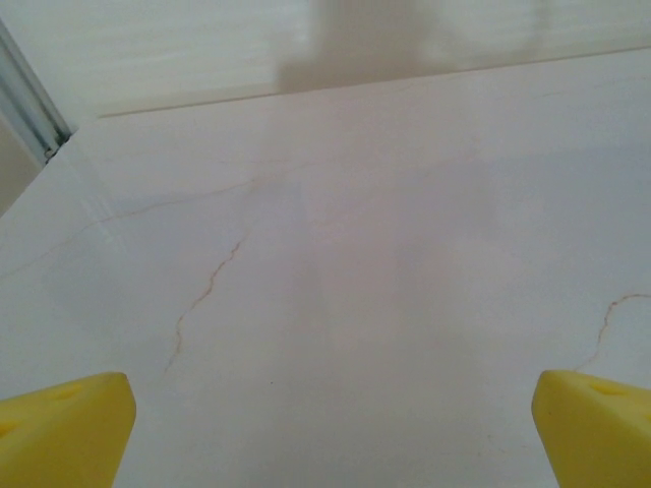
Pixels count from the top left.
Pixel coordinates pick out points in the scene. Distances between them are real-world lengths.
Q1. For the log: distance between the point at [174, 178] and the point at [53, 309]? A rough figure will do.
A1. Roughly 5 inches.

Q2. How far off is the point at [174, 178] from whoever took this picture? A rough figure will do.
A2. Roughly 13 inches.

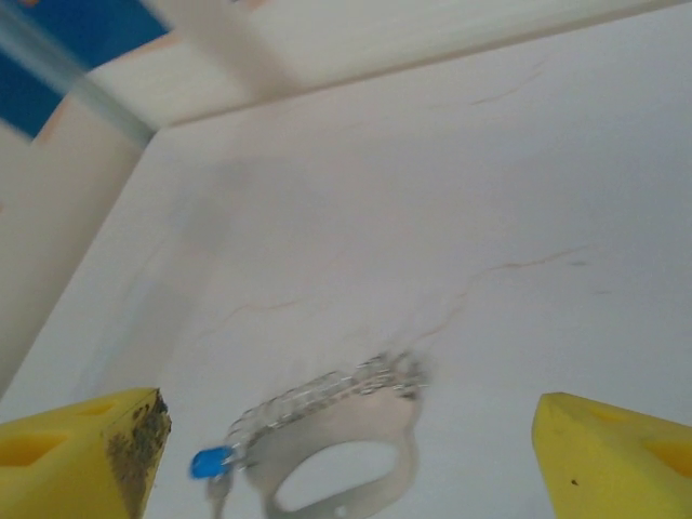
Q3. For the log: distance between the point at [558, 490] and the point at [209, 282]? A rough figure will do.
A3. Roughly 17 inches.

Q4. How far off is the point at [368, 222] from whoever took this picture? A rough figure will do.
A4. Roughly 15 inches.

